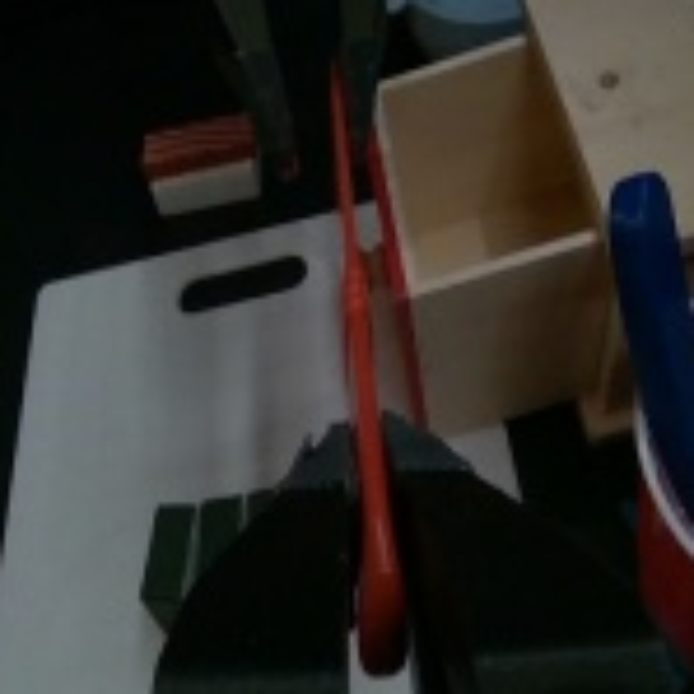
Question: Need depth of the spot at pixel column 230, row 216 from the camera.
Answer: Around 0.477 metres.

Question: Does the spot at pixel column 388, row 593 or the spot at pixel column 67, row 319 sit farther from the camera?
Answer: The spot at pixel column 67, row 319.

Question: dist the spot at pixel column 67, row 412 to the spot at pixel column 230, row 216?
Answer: Around 0.138 metres.

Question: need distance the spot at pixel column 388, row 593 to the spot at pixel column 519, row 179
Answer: Around 0.360 metres.

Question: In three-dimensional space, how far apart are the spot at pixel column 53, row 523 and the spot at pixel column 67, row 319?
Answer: Around 0.110 metres.

